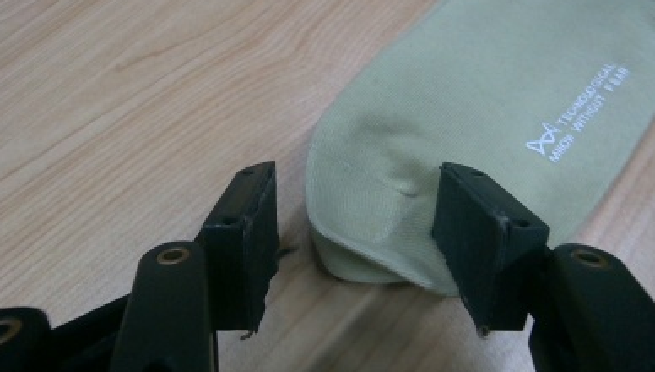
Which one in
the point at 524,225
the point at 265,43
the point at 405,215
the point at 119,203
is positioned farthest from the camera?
the point at 265,43

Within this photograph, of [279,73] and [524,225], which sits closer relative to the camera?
[524,225]

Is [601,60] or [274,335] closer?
[274,335]

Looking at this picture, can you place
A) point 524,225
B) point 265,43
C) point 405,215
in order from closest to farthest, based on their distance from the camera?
point 524,225 < point 405,215 < point 265,43

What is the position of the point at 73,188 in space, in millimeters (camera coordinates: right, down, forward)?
(-86, 1, 123)

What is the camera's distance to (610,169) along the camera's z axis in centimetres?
11.6

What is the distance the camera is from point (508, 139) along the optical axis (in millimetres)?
109

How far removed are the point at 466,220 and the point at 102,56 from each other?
151mm

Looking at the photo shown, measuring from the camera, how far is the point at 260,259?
0.08 m

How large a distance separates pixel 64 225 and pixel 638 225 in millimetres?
178

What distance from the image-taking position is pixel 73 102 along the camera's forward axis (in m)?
0.14

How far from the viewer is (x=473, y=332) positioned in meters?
0.10

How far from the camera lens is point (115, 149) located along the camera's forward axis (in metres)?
0.13

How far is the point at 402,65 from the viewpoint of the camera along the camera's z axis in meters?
0.13

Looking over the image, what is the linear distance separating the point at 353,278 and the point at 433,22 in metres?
0.10

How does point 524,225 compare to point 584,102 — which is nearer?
point 524,225

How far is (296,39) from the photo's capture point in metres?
0.14

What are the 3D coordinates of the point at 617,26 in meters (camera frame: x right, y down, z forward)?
(0.107, -0.059, 0.135)

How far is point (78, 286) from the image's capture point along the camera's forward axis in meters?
0.11

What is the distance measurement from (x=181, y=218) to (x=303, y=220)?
4.0 centimetres

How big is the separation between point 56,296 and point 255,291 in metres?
0.07

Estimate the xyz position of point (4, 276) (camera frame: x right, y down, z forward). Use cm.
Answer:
(-10.0, 2.8, 11.2)

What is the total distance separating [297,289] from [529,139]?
8.6cm
